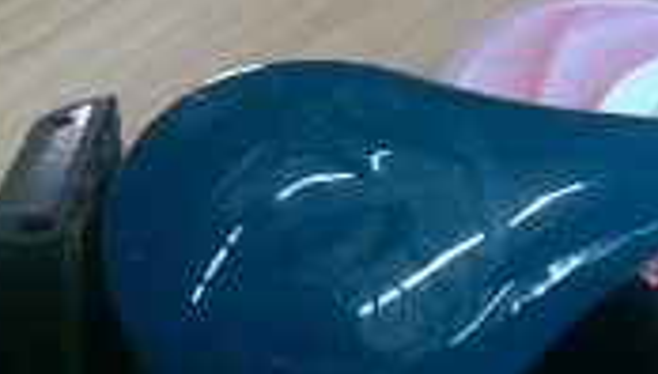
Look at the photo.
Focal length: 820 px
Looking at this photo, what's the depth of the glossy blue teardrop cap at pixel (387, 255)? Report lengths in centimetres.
around 7.2 cm
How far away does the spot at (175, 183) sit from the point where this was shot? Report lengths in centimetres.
around 7.5 cm
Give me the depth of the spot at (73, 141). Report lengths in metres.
around 0.093 m
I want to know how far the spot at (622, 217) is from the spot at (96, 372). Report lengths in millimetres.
around 52 mm
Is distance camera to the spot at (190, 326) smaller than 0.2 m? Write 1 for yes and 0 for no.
1
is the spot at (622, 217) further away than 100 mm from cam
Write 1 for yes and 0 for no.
0
